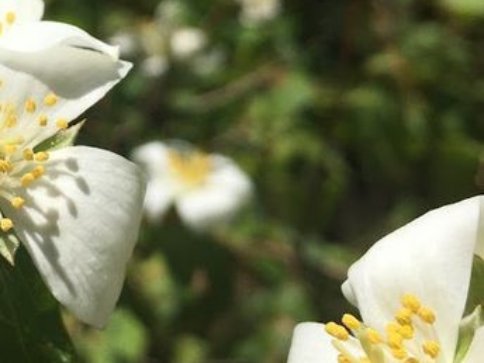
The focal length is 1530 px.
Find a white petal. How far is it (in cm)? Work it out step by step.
Position in the image: (83, 228)
Endpoints: (79, 318), (86, 147)
Size in the image = √((86 - 79)² + (318 - 147)²) = 171 px
True size ≈ 1.4 cm
Depth = focal length · true size / size in the image = 1530 · 1.4 / 171 = 12.5 cm
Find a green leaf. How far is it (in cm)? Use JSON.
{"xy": [26, 351], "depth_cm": 12.6}
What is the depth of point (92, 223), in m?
0.123
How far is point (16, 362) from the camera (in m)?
0.126
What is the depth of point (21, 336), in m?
0.126
